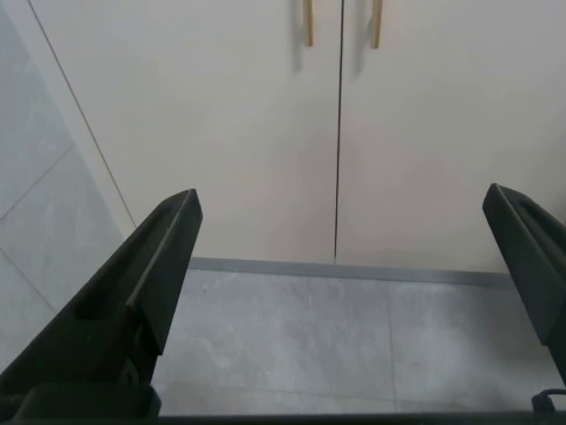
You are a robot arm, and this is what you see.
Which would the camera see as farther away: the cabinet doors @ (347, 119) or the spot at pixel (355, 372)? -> the spot at pixel (355, 372)
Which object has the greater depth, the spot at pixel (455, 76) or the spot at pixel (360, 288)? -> the spot at pixel (360, 288)
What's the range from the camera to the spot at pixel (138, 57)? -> ~53.9 cm
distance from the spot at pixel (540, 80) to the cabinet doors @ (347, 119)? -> ~26.9 cm
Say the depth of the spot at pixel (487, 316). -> ~81.7 cm
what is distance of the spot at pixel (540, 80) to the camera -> ~48.6 cm
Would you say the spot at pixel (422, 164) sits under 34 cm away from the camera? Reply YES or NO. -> NO
